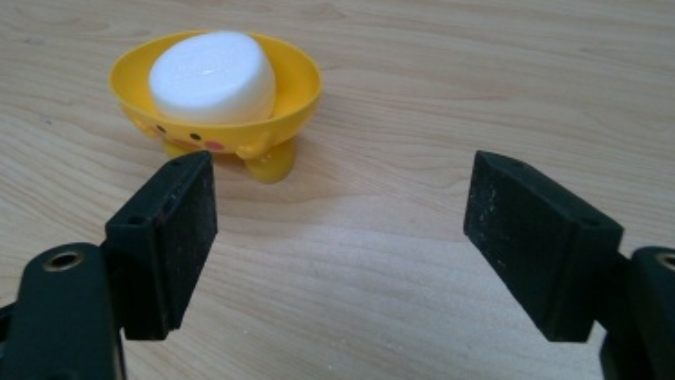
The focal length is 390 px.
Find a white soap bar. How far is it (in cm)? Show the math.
Position in the image: (212, 76)
Endpoints: (151, 77), (272, 77)
Size in pixels = 272 − 151 = 121 px
Physical size ≈ 6.3 cm
Depth = focal length × physical size ÷ size in pixels = 390 × 6.3 ÷ 121 = 20.3 cm
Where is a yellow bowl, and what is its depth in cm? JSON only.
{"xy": [259, 140], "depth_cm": 19.4}
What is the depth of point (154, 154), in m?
0.258
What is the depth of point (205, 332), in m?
0.185
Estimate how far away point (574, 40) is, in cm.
27.7
